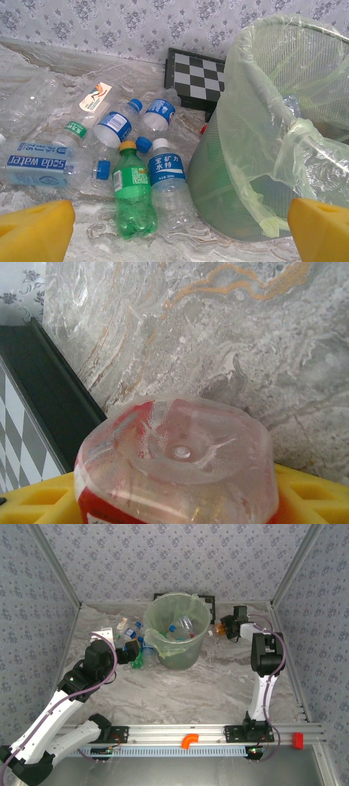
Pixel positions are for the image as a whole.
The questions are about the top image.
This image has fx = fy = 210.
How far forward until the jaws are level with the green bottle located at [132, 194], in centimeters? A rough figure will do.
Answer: Around 18 cm.
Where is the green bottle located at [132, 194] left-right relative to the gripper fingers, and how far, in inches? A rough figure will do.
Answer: 3 in left.
